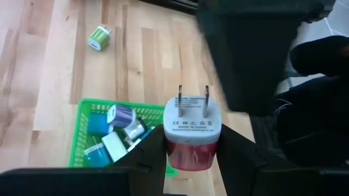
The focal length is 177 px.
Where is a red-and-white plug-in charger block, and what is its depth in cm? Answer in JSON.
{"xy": [192, 132], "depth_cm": 8.1}
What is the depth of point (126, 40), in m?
0.39
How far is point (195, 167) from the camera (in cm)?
9.4
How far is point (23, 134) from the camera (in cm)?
25.8
